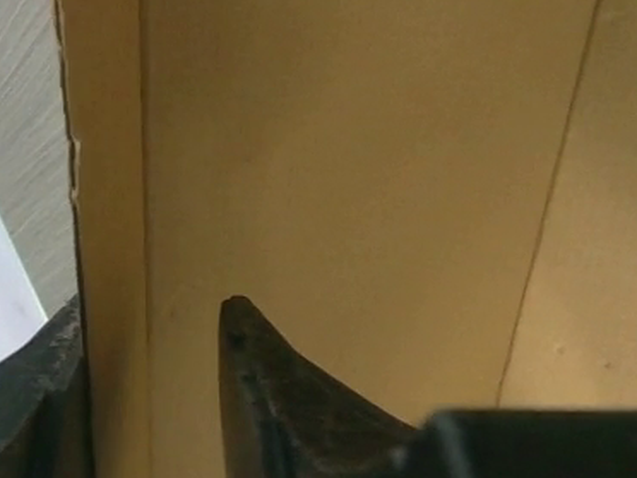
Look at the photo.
shallower of the spot at pixel (452,23) and the spot at pixel (93,269) - the spot at pixel (93,269)
the spot at pixel (326,329) distance to camera - 21.6 cm
the spot at pixel (255,439) depth value - 9.4 cm
point-to-point distance the spot at pixel (326,329)–the spot at pixel (255,439) - 12.2 cm
the spot at pixel (452,23) / the spot at pixel (307,293) distance - 8.2 cm
lens-to-spot at pixel (170,155) distance - 14.7 cm
deeper object, the spot at pixel (307,293) vs the spot at pixel (586,400) - the spot at pixel (586,400)
